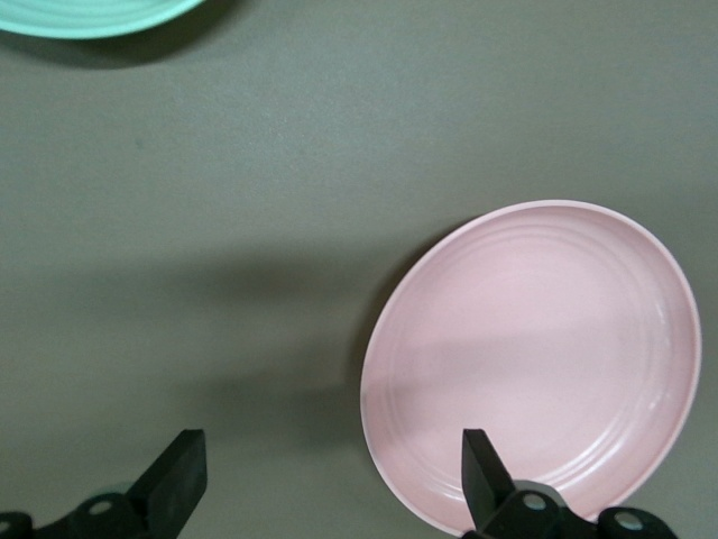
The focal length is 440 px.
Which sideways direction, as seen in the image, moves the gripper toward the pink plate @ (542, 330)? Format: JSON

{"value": "right"}

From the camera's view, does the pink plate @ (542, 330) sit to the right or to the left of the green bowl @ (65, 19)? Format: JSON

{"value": "right"}

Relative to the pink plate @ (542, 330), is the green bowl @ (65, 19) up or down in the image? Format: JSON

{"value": "up"}

